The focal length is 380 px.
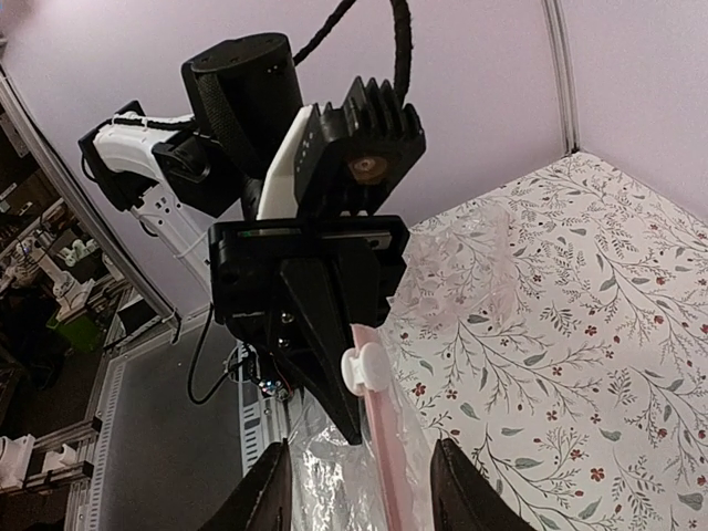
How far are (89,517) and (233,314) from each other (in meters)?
0.674

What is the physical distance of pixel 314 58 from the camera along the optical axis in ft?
1.892

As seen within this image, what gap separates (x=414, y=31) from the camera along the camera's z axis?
23.12 inches

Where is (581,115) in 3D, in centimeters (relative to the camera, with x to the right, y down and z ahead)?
(51.6, -33.7, 71.0)

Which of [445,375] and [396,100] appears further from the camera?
[445,375]

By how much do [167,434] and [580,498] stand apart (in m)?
0.634

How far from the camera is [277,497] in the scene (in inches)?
3.00

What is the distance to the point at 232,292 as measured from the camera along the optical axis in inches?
6.47

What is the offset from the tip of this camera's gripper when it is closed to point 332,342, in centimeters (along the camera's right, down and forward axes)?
(-1.0, -2.1, 5.4)

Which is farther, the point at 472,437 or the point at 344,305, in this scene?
the point at 472,437

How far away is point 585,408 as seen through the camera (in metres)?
0.366

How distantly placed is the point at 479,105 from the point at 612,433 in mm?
635

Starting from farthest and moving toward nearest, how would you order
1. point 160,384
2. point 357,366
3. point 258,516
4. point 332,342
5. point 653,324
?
point 160,384 → point 653,324 → point 332,342 → point 357,366 → point 258,516

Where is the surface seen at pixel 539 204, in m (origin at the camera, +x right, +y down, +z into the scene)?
(0.354, -0.114, 0.662)

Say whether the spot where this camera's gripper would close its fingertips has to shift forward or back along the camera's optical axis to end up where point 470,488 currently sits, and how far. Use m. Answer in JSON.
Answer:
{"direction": "back", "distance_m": 0.027}

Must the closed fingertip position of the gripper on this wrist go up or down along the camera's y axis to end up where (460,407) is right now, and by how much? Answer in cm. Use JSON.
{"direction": "down", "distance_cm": 12.9}

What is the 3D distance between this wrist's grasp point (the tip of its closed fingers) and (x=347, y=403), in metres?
0.047

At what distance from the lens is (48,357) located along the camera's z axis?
8.039 ft

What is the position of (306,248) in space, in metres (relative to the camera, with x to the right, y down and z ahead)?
(-0.021, -0.007, 0.165)

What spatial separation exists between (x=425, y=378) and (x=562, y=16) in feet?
2.482

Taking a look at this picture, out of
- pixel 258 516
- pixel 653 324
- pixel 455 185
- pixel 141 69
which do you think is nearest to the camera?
pixel 258 516

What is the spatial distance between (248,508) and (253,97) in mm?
178

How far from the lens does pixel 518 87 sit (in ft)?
2.275

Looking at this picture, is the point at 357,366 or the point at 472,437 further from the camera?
the point at 472,437

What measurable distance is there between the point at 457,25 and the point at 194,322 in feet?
2.680

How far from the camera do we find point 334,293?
16.1 centimetres

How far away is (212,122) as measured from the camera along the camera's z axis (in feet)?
0.608
